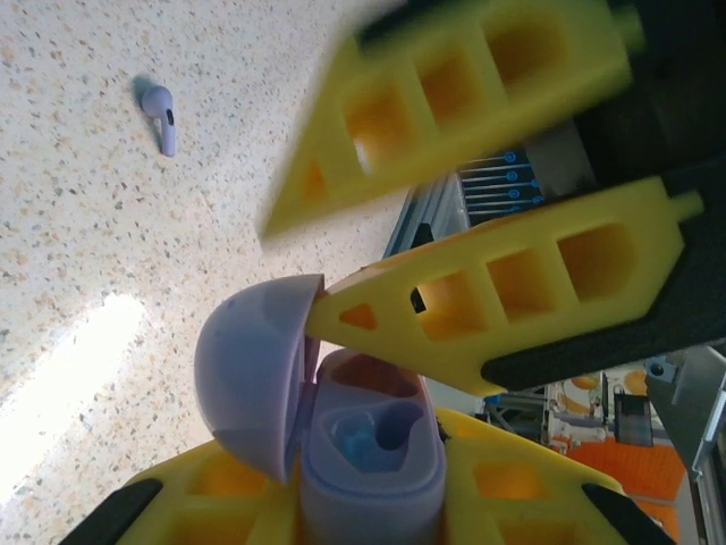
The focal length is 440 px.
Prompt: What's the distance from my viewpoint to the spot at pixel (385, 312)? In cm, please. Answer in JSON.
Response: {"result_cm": 7.2}

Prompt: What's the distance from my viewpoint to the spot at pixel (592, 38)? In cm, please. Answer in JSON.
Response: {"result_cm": 5.9}

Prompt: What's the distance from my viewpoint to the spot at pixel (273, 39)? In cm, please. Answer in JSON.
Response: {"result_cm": 30.4}

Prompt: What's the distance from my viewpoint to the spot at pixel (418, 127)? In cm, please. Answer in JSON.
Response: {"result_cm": 6.6}

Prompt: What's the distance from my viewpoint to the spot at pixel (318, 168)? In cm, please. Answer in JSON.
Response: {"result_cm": 7.0}

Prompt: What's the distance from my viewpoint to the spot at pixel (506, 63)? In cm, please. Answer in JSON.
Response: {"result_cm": 7.1}

